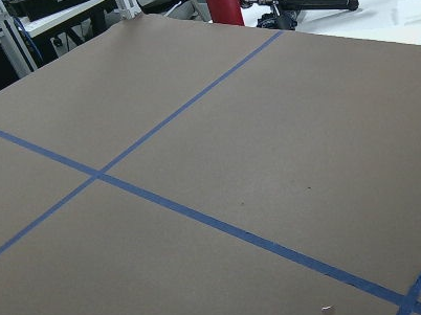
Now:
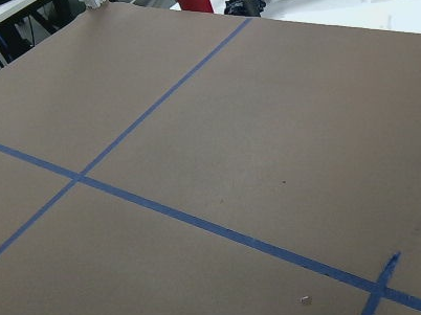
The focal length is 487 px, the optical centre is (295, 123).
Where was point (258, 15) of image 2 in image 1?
[290, 29]
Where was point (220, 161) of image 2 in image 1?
[243, 165]
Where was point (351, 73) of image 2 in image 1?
[383, 85]
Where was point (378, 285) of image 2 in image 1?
[408, 298]
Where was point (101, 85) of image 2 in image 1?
[128, 89]
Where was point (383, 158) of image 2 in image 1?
[416, 168]
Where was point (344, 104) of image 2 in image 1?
[375, 113]
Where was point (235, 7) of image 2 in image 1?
[266, 24]
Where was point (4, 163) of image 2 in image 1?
[26, 159]
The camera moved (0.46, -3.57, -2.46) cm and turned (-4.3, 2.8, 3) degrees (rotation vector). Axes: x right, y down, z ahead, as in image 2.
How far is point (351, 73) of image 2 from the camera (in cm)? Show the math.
Same point in image 1: (383, 85)
Lens distortion: small
Corrected for the turn = (383, 85) rotated by (4.3, -2.8, -3) degrees = (356, 44)
Parallax in y = 44 − 73 = -29 px
Pixels from centre = 44 − 123 = -79 px
Depth = (focal length × move down − pixels from centre × move ahead) ÷ parallax = (487 × (-3.57) − (-79) × (-2.46)) ÷ (-29) = (-1738.59 − 194.34) ÷ (-29) = -1932.93 ÷ (-29) = 66.7 cm
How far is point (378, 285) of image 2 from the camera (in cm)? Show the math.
Same point in image 1: (408, 298)
Lens distortion: small
Corrected for the turn = (408, 298) rotated by (4.3, -2.8, -3) degrees = (389, 251)
Parallax in y = 251 − 285 = -34 px
Pixels from centre = 251 − 123 = 128 px
Depth = (focal length × move down − pixels from centre × move ahead) ÷ parallax = (487 × (-3.57) − 128 × (-2.46)) ÷ (-34) = (-1738.59 − (-314.88)) ÷ (-34) = -1423.71 ÷ (-34) = 41.9 cm
